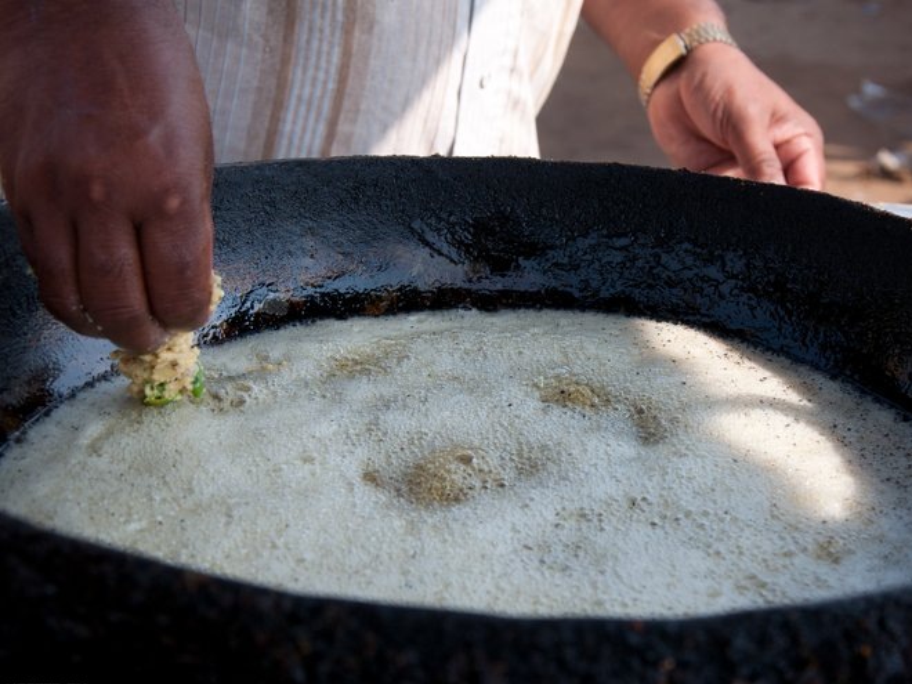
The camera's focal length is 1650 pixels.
Range to the gold wristwatch seen at column 676, row 54? Approx. 1032 millimetres
Depth of the spot at pixel column 668, row 304 from the viewer? Approx. 841 millimetres
Measure how far the spot at pixel column 668, row 304 and the gold wristwatch seen at column 676, row 54 are from each other. Approx. 252 millimetres
How far apart, point to point, are the spot at pixel column 65, row 471 and the spot at pixel column 307, row 32? Approx. 332 millimetres
